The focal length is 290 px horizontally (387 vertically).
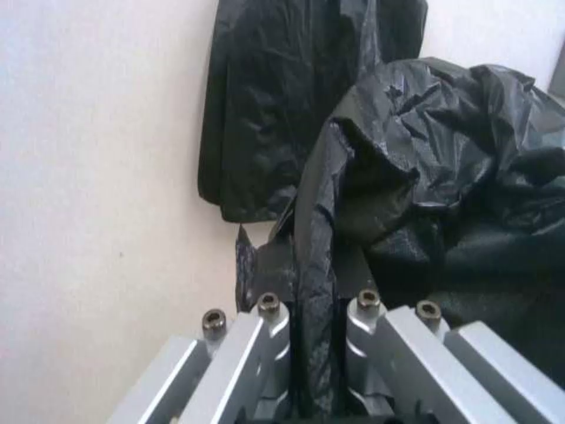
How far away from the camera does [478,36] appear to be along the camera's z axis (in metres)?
0.480

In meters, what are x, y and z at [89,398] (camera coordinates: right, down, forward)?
(-0.321, 0.228, 0.468)

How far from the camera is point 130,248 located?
1.389 feet

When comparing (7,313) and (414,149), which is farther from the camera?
(7,313)

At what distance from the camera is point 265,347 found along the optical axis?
0.088 m

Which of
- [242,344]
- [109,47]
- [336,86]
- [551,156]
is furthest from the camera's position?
[336,86]

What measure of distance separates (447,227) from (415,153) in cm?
3.2

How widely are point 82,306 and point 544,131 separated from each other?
1.746 feet

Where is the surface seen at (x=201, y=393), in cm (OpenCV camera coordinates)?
(-2.0, 3.2, 6.9)

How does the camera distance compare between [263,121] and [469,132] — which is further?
[263,121]

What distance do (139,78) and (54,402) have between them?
413 millimetres

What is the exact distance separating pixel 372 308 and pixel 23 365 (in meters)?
0.559

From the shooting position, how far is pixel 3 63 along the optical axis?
325 mm

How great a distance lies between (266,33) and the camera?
1.191 ft

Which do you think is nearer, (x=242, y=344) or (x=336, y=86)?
(x=242, y=344)

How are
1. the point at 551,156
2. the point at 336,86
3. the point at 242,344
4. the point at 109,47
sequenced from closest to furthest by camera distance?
the point at 242,344 < the point at 551,156 < the point at 109,47 < the point at 336,86

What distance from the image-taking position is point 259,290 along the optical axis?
0.356 feet

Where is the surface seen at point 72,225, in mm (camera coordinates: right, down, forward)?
(-294, 11, 394)

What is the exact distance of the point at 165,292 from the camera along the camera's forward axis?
456 millimetres

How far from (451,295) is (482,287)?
0.57 inches

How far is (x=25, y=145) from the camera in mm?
352

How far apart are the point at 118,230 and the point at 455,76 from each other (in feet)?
1.409

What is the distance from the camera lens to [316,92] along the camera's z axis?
1.330ft
